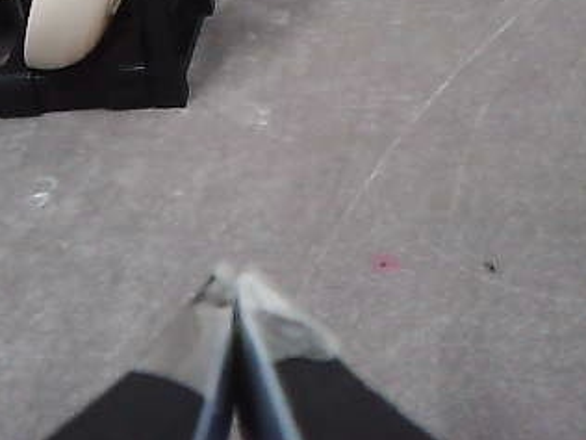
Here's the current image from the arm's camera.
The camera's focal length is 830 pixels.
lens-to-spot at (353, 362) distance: 28 cm
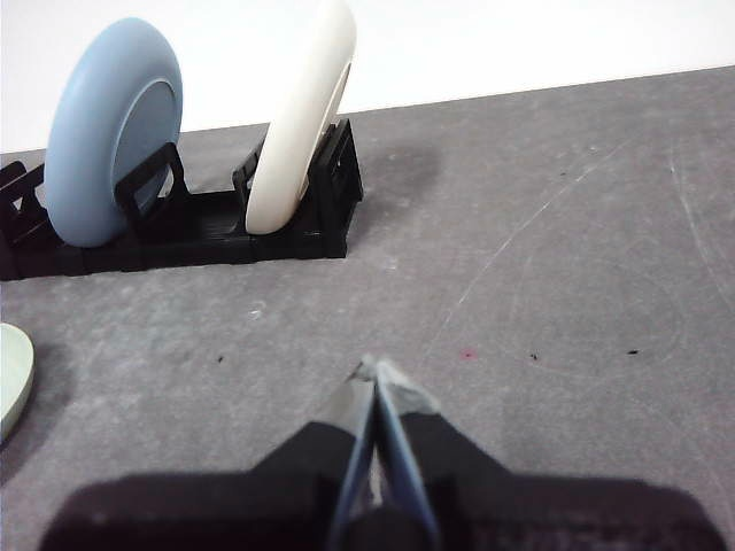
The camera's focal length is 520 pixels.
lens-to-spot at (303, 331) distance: 35 cm
